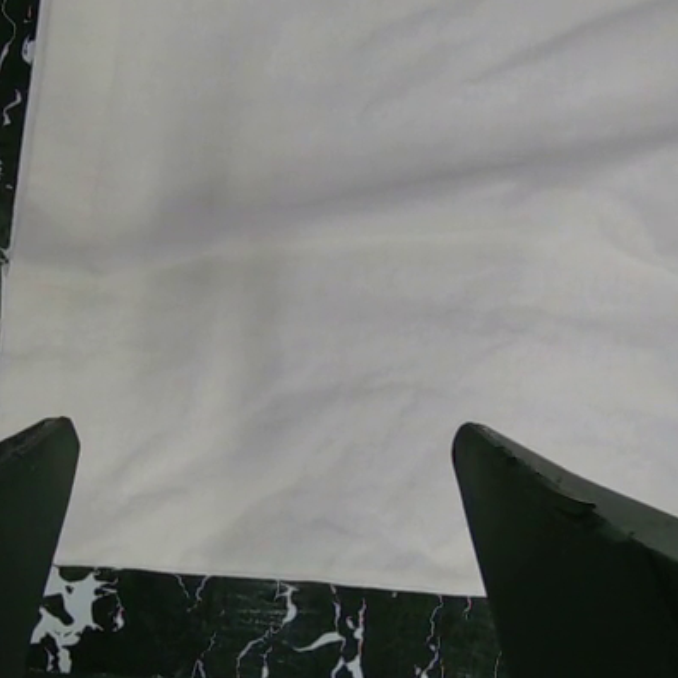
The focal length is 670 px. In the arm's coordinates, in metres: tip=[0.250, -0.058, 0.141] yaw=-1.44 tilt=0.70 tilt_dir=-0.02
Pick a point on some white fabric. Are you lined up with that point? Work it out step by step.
White fabric: pixel (363, 196)
Where the gripper would land if lowered straight down: (226, 347)
Offset right in the image: about 0.056 m
Offset up in the image: about 0.062 m
Image right, in the arm's axes = (cos(yaw), sin(yaw)) = (cos(-1.44), sin(-1.44)) = (0.130, -0.991)
Image up, in the arm's axes = (-sin(yaw), cos(yaw)) = (0.991, 0.130)
Move = offset right * image right + offset up * image up = 0.056 * (0.130, -0.991) + 0.062 * (0.991, 0.130) = (0.069, -0.047) m
Target = tip + move = (0.250, -0.058) + (0.069, -0.047) = (0.319, -0.105) m
Distance to move = sqrt(0.069^2 + (-0.047)^2) = 0.083 m
Lined up (within 0.02 m)? 0.083 >= 0.02, so no
